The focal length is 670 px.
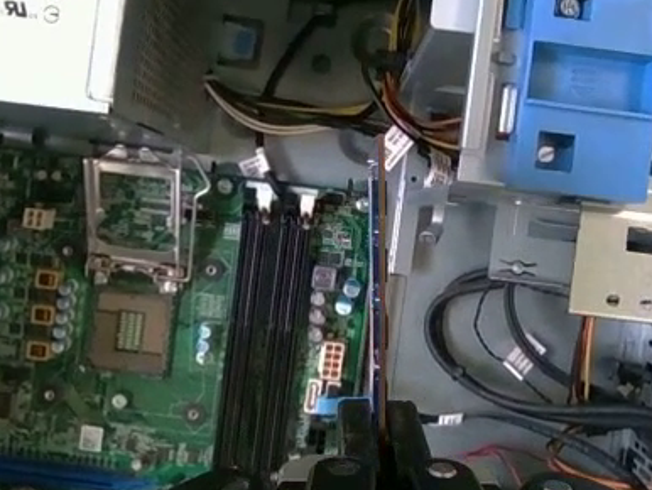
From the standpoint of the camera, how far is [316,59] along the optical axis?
34.7 cm

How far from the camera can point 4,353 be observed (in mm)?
347

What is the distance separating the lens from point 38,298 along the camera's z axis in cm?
34.4

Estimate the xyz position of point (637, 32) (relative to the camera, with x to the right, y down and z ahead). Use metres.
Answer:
(0.088, -0.060, 0.184)

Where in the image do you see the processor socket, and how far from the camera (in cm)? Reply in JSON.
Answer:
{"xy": [132, 332], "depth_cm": 34.5}

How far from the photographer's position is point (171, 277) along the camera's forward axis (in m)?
0.339

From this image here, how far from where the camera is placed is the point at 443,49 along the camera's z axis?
0.218 m

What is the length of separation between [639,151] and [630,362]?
207 mm

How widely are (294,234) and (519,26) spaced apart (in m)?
0.172

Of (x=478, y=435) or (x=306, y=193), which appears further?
(x=478, y=435)

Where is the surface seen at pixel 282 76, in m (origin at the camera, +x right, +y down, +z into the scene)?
(-0.023, -0.088, 0.347)

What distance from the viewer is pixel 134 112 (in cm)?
22.1

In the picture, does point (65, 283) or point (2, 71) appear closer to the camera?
point (2, 71)

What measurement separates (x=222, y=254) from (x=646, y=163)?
214 millimetres

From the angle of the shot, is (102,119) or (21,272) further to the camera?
(21,272)

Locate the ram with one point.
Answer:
(377,293)

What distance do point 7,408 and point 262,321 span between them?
140 millimetres

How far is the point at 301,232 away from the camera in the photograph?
336 millimetres

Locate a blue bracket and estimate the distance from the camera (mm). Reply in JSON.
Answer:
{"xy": [585, 75], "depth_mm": 190}

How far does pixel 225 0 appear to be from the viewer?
34.5cm
